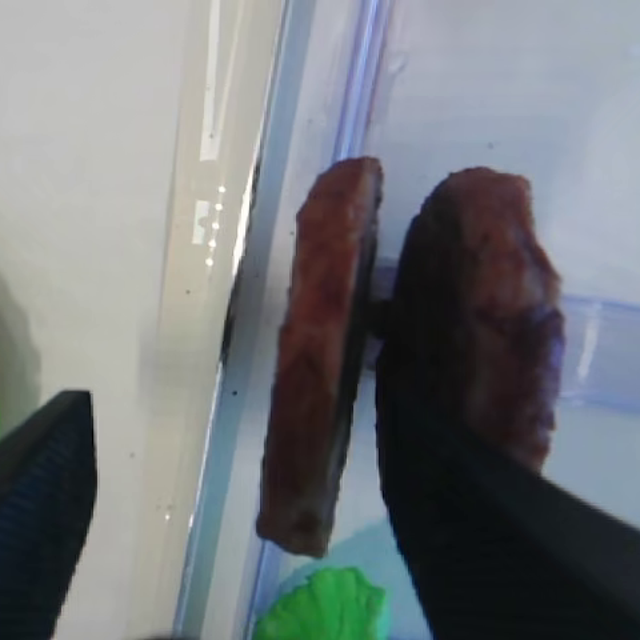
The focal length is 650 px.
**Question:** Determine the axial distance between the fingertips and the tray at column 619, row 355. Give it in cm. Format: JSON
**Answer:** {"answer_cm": 8}

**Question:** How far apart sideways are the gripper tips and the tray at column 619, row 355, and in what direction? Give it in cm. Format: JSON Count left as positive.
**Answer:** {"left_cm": -12}

